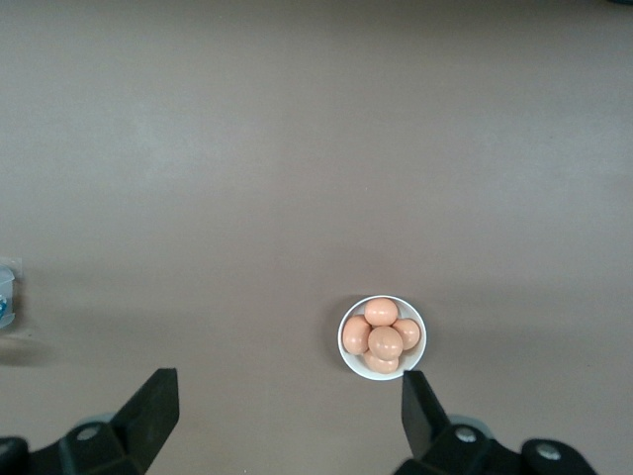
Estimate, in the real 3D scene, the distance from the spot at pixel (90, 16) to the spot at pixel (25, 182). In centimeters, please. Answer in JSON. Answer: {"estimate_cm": 25.2}
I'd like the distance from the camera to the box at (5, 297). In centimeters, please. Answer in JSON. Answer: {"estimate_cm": 54.8}
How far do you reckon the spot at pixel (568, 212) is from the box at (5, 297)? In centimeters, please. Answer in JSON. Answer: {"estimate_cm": 81.5}
